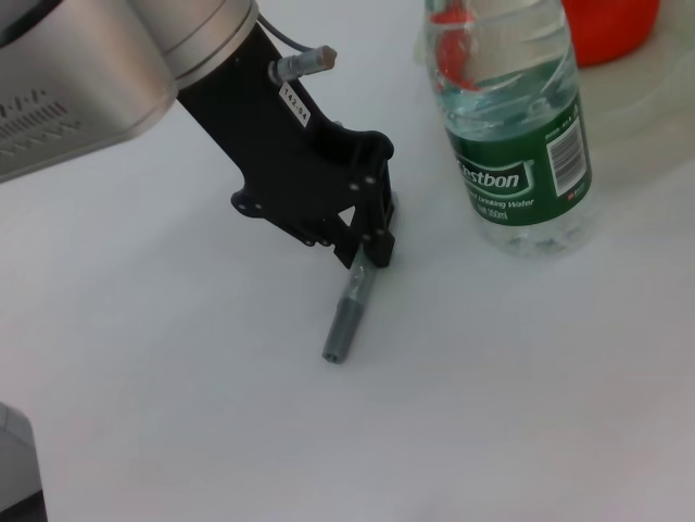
Q1. Depth estimate for the grey art knife at (x=345, y=315), please.
A1. 0.326 m

Q2. Determine the physical width of the grey art knife at (x=345, y=315).
A2. 0.013 m

